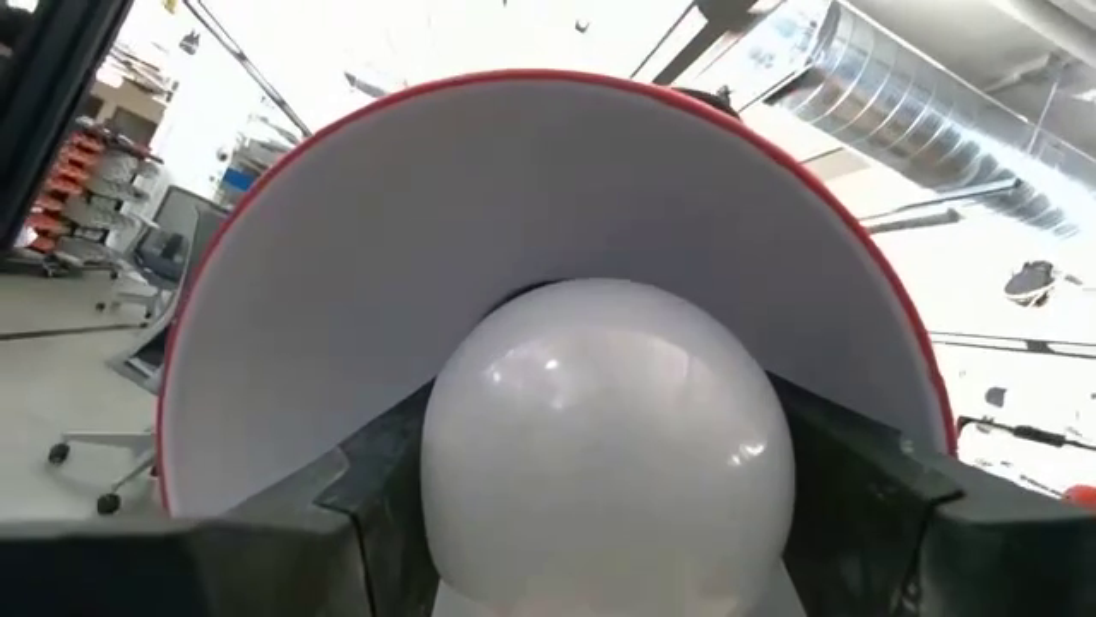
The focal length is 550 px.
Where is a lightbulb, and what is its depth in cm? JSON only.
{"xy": [610, 449], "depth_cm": 6.9}
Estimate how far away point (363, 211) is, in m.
0.10
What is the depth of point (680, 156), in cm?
8.9
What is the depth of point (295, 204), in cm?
9.9
